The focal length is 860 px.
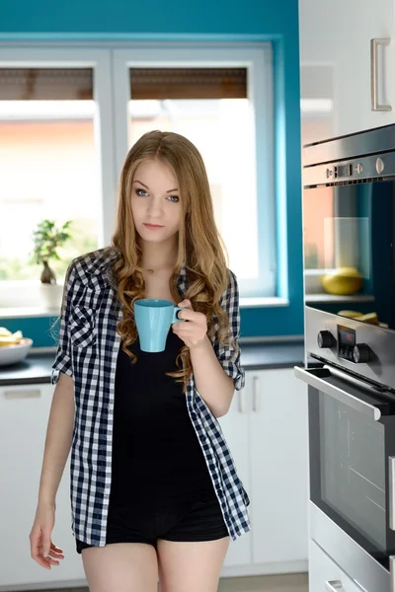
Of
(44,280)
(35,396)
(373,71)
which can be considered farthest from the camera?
(44,280)

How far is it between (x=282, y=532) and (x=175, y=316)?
78.0 inches

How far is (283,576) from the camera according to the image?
11.2 feet

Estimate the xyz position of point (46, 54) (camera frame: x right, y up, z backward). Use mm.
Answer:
(-661, 1060, -3775)

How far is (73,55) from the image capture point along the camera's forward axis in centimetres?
379

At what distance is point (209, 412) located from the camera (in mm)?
1809

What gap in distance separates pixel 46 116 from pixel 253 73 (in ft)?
3.15

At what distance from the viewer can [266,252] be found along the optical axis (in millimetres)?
4031

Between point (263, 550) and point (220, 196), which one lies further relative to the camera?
point (220, 196)

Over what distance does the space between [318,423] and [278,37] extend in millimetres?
2238

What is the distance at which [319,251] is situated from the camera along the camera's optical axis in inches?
80.1

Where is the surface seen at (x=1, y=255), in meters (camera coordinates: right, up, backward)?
(-0.89, 0.19, -3.91)

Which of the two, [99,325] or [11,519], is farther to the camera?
[11,519]

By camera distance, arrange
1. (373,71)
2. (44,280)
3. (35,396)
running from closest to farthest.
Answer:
(373,71) → (35,396) → (44,280)

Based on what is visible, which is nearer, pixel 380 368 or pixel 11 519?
pixel 380 368

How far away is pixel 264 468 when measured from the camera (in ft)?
10.9

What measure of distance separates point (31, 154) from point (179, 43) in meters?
0.83

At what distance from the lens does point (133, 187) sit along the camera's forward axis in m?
1.78

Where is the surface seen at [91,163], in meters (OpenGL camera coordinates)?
(-0.48, 0.61, -3.92)

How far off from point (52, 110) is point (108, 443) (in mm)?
2468

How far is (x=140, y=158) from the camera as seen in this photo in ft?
5.83

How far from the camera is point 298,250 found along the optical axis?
12.8 ft

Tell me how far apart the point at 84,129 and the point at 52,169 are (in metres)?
0.23
